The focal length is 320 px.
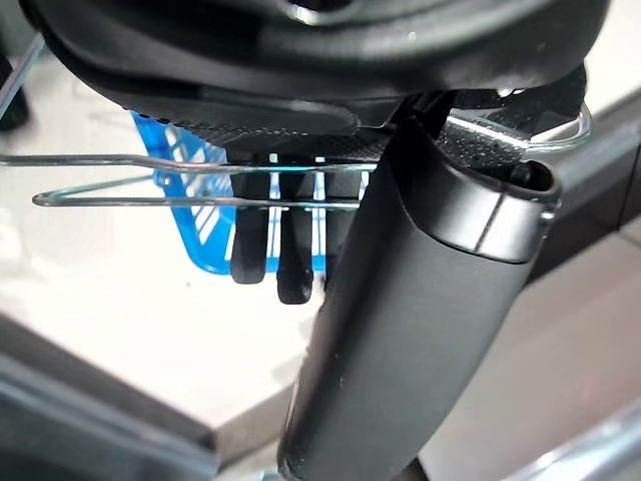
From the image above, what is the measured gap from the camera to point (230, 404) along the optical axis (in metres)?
1.036

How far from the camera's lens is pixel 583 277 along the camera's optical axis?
0.842 m

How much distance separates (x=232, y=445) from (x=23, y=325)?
2.198ft

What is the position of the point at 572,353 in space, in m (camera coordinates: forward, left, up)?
(0.694, -0.525, -0.245)

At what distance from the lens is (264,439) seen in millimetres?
990

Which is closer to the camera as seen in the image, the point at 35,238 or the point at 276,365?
the point at 35,238

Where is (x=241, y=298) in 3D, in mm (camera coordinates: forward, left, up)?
(819, 218, -150)

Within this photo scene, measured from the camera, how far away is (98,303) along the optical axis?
27.69 inches

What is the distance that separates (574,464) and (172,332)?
0.822m

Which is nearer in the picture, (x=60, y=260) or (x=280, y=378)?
(x=60, y=260)

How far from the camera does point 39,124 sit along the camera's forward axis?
1.665ft

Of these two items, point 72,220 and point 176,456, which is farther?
point 176,456

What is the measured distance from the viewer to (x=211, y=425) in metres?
1.068

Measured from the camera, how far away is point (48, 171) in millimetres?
544

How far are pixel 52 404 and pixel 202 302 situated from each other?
0.330 meters

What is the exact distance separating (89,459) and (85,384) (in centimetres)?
18.4

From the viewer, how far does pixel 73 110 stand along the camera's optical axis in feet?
1.681

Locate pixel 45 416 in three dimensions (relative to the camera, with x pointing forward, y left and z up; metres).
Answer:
(0.634, 0.555, -0.348)

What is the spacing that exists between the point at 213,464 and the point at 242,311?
0.513m

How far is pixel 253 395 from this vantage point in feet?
3.452

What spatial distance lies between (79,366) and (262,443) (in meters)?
0.551
